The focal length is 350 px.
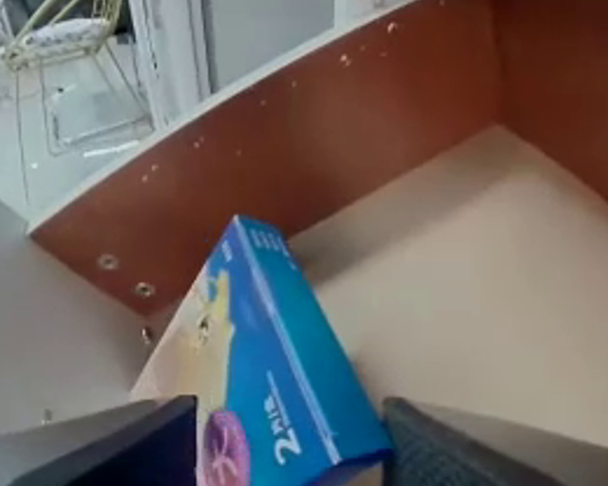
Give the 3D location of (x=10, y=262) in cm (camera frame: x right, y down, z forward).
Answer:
(-14.0, 1.1, 13.8)

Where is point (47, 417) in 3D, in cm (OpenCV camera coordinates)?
(-10.7, 7.5, 12.0)

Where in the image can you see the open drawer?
[602,290]

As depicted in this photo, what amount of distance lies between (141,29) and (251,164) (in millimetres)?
880

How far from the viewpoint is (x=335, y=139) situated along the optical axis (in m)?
0.182

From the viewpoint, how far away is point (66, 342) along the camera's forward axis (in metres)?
0.151

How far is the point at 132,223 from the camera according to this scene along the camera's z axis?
0.175 metres

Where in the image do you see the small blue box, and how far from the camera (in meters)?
(263, 349), 0.103 meters

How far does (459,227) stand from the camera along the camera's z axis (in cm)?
17.5

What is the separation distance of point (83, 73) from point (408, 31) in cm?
209.9

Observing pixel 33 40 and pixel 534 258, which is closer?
pixel 534 258

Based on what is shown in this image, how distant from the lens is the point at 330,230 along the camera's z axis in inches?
8.24

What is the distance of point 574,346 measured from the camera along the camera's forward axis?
12.2 cm

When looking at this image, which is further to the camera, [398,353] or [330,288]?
[330,288]

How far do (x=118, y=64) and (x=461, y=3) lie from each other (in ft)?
6.646

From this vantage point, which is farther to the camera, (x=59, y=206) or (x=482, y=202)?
(x=482, y=202)

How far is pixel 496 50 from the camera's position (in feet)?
0.571

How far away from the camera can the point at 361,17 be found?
0.481 feet

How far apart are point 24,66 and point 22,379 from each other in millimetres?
974
